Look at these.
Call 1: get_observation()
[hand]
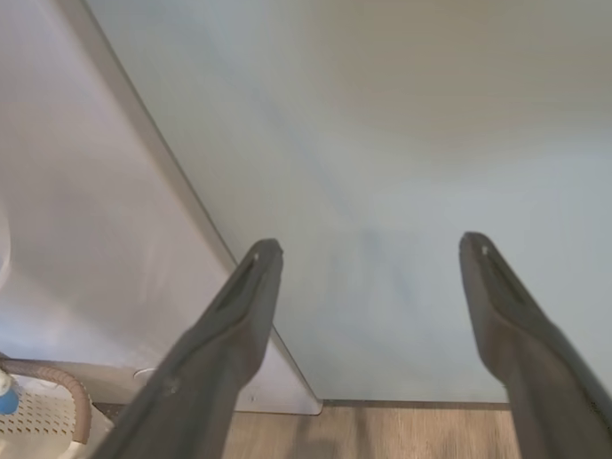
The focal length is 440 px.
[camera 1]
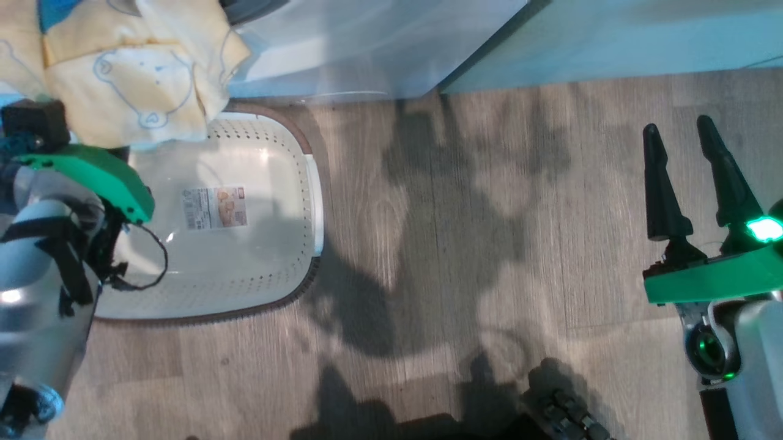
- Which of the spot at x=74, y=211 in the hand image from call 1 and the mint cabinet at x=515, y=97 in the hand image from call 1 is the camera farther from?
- The spot at x=74, y=211 in the hand image from call 1
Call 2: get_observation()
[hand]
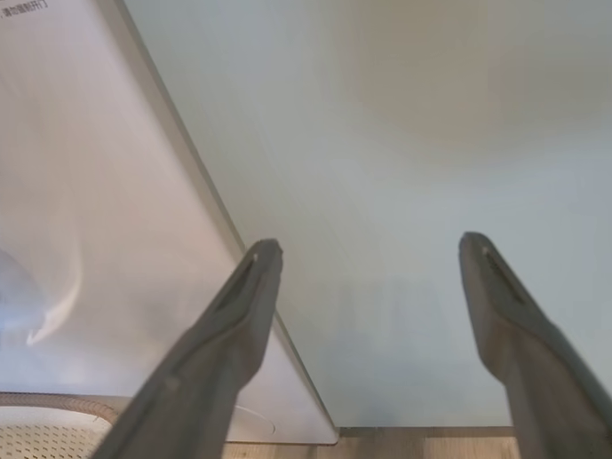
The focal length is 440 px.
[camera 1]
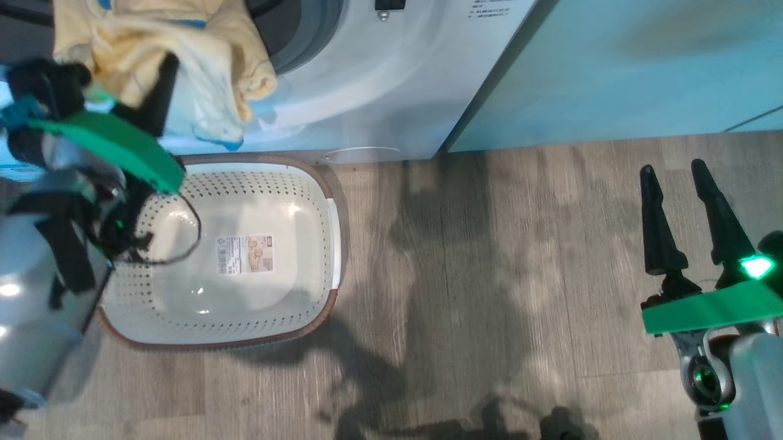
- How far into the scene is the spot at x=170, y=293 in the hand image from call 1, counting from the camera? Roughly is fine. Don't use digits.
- Twelve inches
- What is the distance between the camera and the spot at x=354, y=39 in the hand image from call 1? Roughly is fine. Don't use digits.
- Six inches
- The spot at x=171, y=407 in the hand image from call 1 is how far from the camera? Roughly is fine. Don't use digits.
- Three inches
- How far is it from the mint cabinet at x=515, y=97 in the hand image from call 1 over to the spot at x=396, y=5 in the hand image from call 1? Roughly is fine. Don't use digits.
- Two inches
